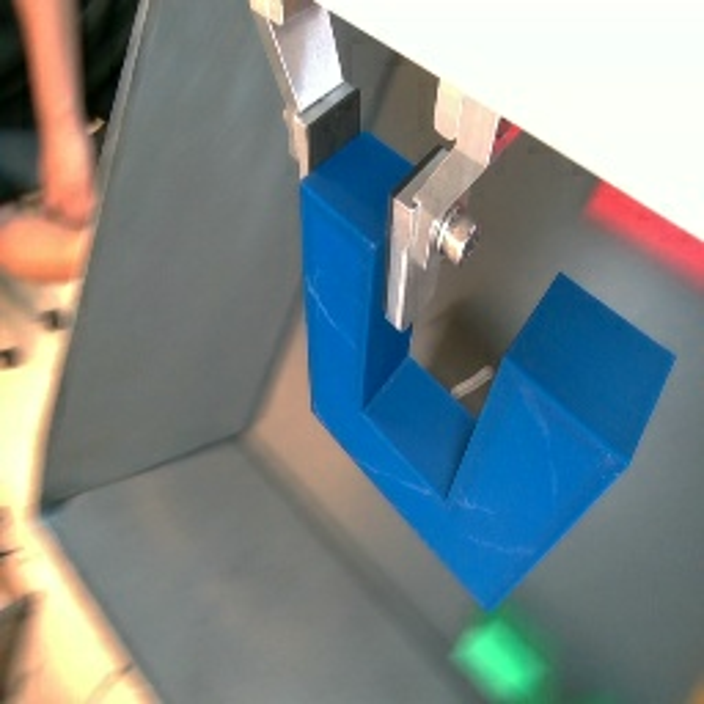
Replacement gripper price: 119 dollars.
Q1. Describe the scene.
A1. A metal gripper holds a blue, hook-like block above a grey bin or box. Blurry red and green objects are visible on the right side, and part of a person's arm shows at the upper left.

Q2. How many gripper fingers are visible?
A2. Two fingers.

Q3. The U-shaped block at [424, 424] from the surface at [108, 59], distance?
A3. Estimated: 0.816 m.

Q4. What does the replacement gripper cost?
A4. 119 dollars.

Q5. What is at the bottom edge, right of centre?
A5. It is a blurry bright green object.

